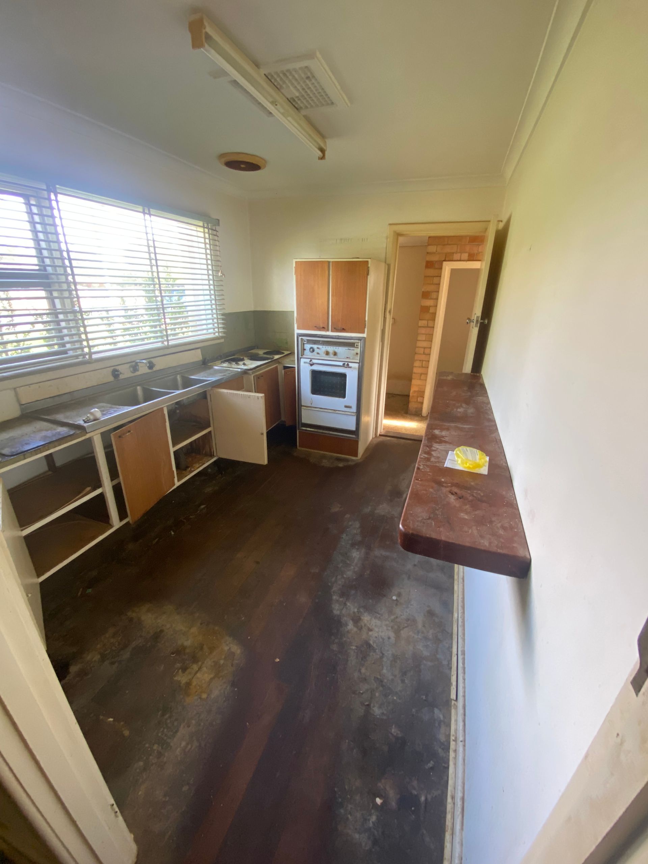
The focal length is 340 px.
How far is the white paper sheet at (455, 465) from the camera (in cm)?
129.4
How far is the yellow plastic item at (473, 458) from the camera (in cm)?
131.9
